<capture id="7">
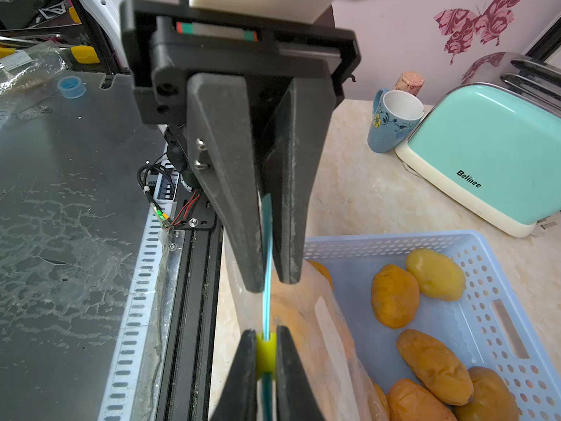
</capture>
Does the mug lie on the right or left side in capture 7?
right
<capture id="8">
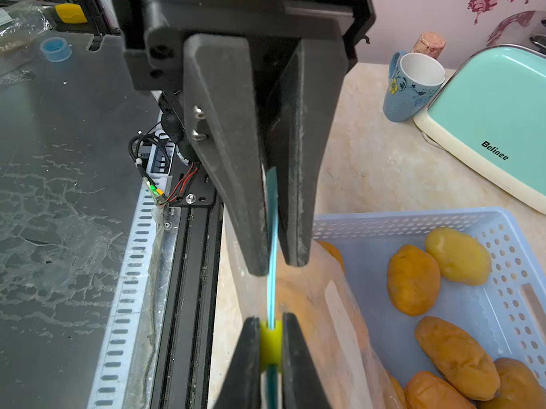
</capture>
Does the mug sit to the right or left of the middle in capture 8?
right
